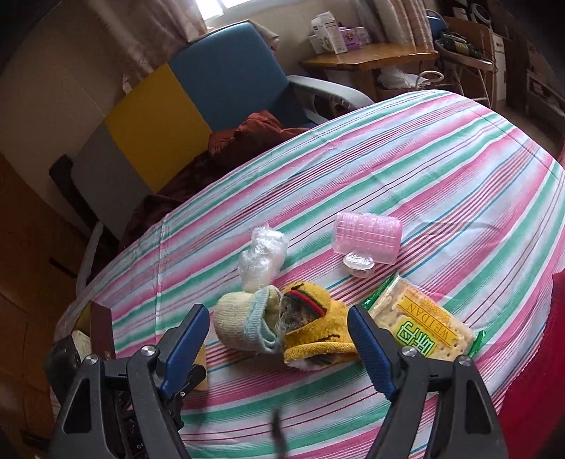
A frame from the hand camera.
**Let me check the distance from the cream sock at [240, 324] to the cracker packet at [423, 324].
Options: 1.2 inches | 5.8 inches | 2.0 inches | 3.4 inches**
5.8 inches

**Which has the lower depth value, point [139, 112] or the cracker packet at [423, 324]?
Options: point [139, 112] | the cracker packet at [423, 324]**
the cracker packet at [423, 324]

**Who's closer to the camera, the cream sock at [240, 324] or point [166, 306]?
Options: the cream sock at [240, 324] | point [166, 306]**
the cream sock at [240, 324]

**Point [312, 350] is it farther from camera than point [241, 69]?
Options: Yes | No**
No

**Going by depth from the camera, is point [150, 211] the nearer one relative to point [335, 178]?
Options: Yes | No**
No

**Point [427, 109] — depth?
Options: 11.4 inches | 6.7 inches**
11.4 inches

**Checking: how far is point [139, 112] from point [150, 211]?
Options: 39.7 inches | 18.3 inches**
18.3 inches

